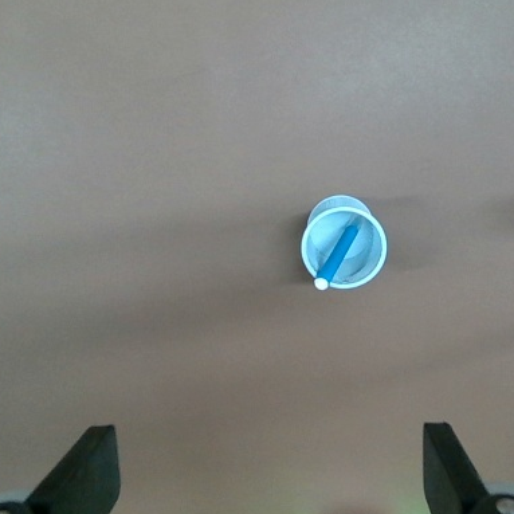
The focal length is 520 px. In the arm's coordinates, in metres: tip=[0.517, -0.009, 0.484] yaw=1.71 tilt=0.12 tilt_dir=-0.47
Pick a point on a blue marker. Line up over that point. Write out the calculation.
Blue marker: at (330, 267)
Spot straight below the gripper: (316, 221)
Gap right in the picture ≈ 0.016 m
Gap up in the picture ≈ -0.050 m
Picture right, in the arm's axes = (cos(yaw), sin(yaw)) = (cos(1.71), sin(1.71)) = (-0.139, 0.990)
Picture up, in the arm's axes = (-sin(yaw), cos(yaw)) = (-0.990, -0.139)
Move = gap right × picture right + gap up × picture up = 0.016 × (-0.139, 0.990) + (-0.050) × (-0.990, -0.139) = (0.047, 0.023) m
New position = tip + move = (0.517, -0.009) + (0.047, 0.023) = (0.564, 0.014) m
Distance to move = √(0.047² + 0.023²) = 0.052 m
Lined up to begin with (within 0.02 m)? 0.052 ≥ 0.02, so no
